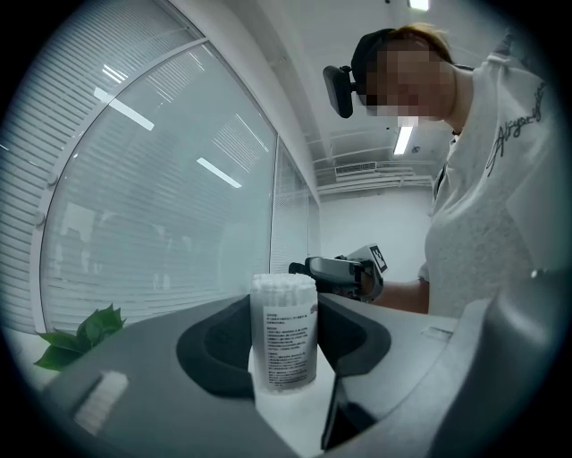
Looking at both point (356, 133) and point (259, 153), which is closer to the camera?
point (259, 153)

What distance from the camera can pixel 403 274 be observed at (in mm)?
2106

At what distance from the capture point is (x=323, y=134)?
6.842 ft

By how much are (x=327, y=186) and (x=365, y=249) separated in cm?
284.3

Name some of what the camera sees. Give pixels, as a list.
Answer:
- container (284, 313)

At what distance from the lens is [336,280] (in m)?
0.17

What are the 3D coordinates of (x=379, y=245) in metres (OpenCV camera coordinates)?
(1.942, 0.362, 2.434)

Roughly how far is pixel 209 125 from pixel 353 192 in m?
3.14

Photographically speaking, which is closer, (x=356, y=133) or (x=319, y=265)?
(x=319, y=265)

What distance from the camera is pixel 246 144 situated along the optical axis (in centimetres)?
76.4

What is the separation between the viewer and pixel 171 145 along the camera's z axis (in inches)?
14.14

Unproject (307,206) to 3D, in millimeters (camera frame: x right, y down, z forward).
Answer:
(348, -328, 1998)

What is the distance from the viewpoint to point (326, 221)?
9.717 ft

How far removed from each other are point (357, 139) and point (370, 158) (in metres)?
0.68

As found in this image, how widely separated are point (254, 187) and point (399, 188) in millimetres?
3382

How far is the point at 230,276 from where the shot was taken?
1.967 feet

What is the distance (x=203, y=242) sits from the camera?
0.49 meters

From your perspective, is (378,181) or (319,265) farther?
(378,181)
